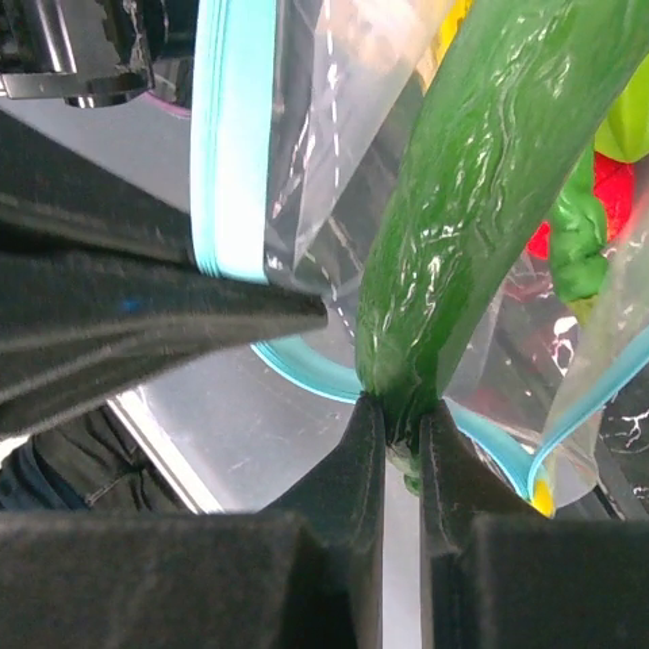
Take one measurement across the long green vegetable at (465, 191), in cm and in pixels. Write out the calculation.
Physical span: about 2.7 cm
Edges: (404, 156), (533, 230)
Apparent span = sqrt((533 - 404)^2 + (230 - 156)^2) = 149 px
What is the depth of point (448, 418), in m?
0.124
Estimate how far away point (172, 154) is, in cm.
47.7
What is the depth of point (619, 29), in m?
0.089
